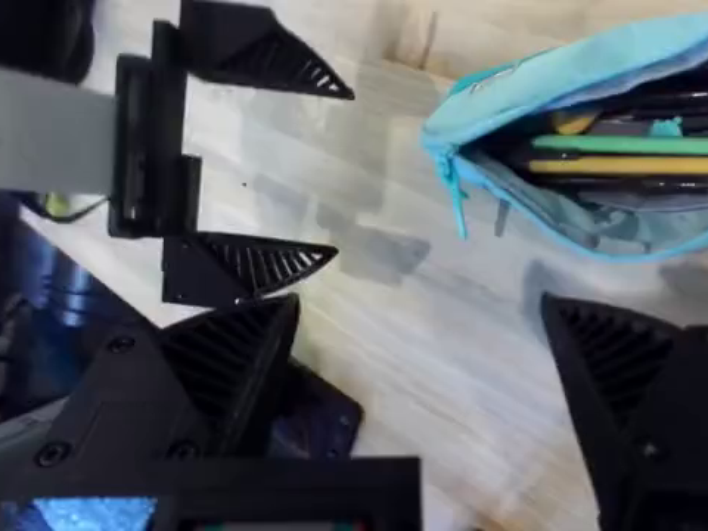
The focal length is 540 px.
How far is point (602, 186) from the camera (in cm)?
33.4
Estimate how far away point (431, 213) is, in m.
0.435
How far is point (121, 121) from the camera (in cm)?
29.6
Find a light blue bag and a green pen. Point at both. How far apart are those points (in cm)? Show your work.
Light blue bag: pixel (580, 73), depth ≈ 28.8 cm
Green pen: pixel (584, 145), depth ≈ 33.7 cm
Difference in the image plane ≈ 3.4 cm
Depth difference = 33.7 − 28.8 = 4.9 cm
Total distance = √(difference in the image plane² + depth difference²) = √(3.4² + 4.9²) = 6.0 cm
